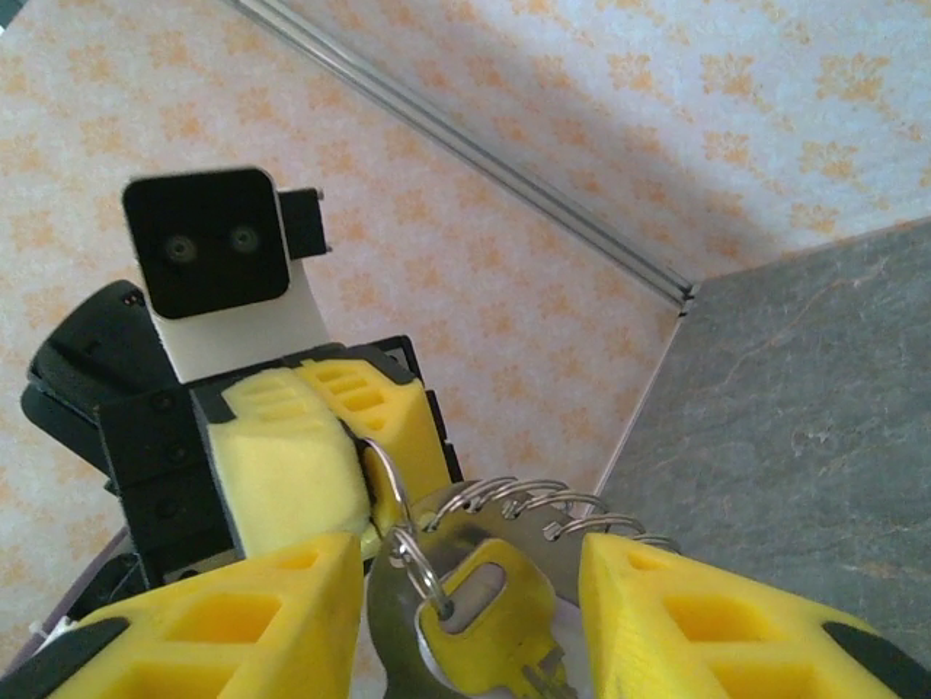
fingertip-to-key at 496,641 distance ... 0.6 inches
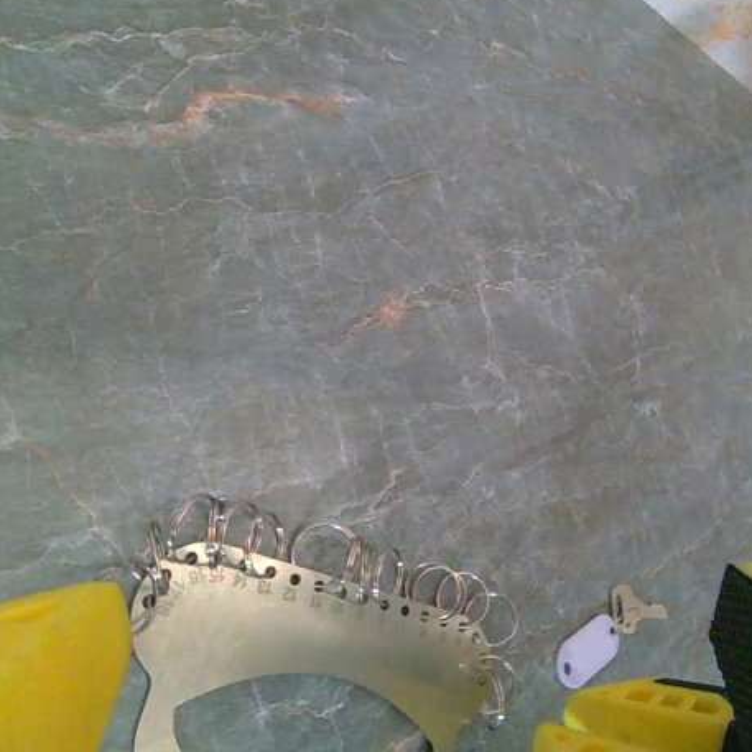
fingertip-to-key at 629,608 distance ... 11.6 inches
